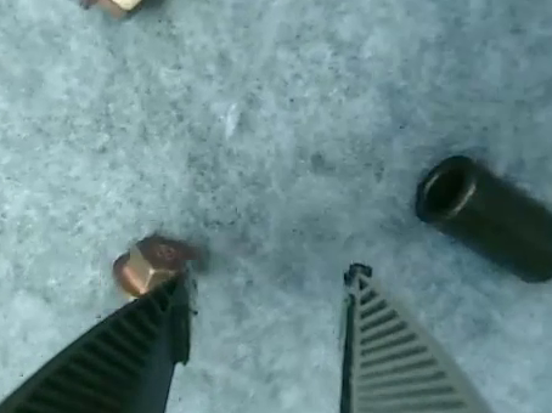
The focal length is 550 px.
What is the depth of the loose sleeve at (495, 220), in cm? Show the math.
Physical size ≈ 1.8 cm
Edges: (476, 252), (516, 186)
Apparent size = √((516 − 476)² + (252 − 186)²) = 77 px
Distance = focal length × physical size ÷ apparent size = 550 × 1.8 ÷ 77 = 12.9 cm
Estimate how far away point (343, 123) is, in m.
0.13
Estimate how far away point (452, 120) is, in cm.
12.8
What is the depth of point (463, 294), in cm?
14.9
